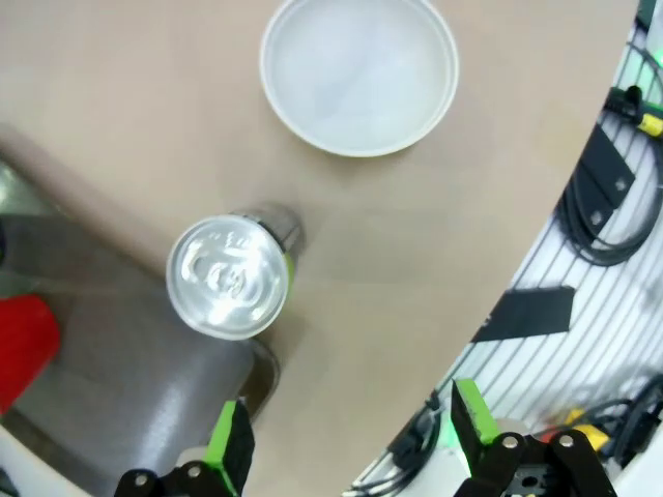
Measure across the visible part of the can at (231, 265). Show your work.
True size ≈ 4.0 cm
Endpoints: (173, 247), (287, 283)
Apparent size = √((287 - 173)² + (283 - 247)²) = 120 px
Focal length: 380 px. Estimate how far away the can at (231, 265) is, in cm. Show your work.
Depth = focal length × true size / apparent size = 380 × 4.0 / 120 = 12.7 cm
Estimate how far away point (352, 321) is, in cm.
25.8
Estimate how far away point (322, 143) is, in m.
0.207
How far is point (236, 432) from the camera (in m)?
0.106
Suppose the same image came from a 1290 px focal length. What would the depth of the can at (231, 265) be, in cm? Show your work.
Depth = focal length × true size / apparent size = 1290 × 4.0 / 120 = 43.0 cm
